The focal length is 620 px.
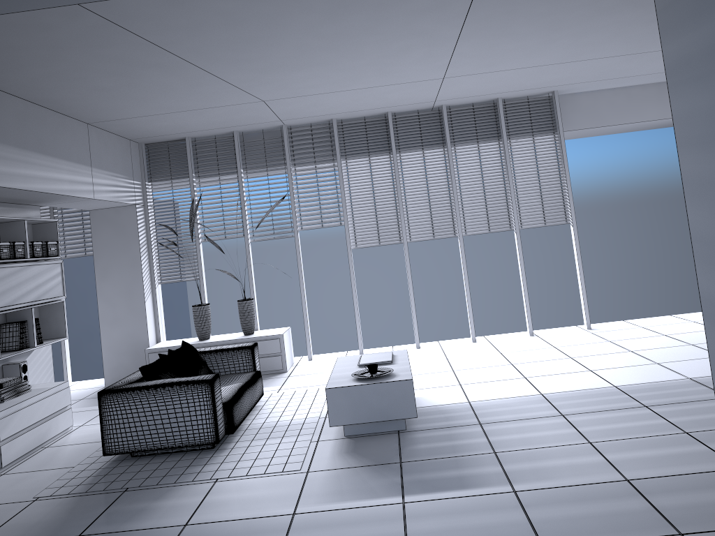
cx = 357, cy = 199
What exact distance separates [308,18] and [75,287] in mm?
12909

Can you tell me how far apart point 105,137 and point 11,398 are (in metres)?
3.06

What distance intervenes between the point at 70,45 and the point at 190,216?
3.52 meters

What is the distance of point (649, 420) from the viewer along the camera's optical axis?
4179 mm

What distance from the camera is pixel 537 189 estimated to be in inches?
313

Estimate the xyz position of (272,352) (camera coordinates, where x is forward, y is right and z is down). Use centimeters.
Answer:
(726, -100, 180)

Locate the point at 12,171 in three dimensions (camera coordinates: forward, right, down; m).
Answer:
(5.23, -2.94, -0.24)

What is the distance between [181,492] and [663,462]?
2.89 m

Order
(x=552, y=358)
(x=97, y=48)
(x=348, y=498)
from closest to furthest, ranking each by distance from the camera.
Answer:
(x=348, y=498), (x=97, y=48), (x=552, y=358)

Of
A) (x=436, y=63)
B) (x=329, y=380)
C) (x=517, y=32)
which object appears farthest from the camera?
(x=436, y=63)

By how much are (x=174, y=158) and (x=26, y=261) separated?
253cm

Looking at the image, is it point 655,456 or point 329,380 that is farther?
point 329,380

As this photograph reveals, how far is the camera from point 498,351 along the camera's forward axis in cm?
704

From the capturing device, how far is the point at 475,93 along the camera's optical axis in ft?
24.6

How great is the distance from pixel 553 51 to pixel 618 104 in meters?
2.64

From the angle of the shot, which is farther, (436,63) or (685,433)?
(436,63)

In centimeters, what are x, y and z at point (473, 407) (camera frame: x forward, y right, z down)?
(497, 93, 168)

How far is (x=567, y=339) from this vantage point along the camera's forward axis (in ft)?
23.8

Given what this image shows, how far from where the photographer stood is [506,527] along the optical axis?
9.66ft

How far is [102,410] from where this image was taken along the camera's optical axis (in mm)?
4601

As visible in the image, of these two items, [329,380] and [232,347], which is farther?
[232,347]

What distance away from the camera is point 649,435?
3.90 m

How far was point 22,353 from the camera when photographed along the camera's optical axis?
6.07 m
